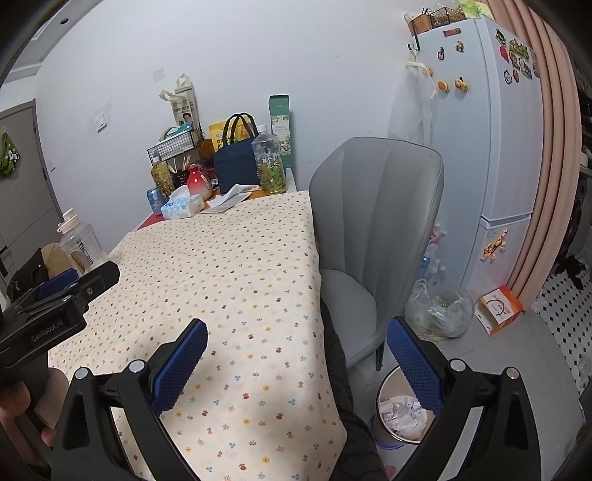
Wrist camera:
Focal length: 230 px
Question: Is the camera closer to point (274,218) than to point (403,214)? Return JSON.
Answer: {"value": false}

Question: Looking at this photo, is the small waste bin @ (401,411) or point (108,235) farther from where the picture was taken? Return JSON.
Answer: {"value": "point (108,235)"}

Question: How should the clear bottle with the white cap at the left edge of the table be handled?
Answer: It should be gripped gently around its body and kept upright.

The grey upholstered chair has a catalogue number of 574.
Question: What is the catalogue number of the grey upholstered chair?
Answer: 574

Question: Based on this photo, what's the distance between the small waste bin @ (401,411) and point (274,218)? Measure in centimetres. Roughly is fine. Return JSON.
Answer: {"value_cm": 73}

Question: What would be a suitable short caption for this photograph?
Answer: Robot gripper in a dining area

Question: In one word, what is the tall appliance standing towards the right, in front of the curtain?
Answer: Refrigerator

Question: The grey chair @ (374,229) is how far from the camera? Measure in centimetres. Roughly is fine. Return JSON.
Answer: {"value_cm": 64}

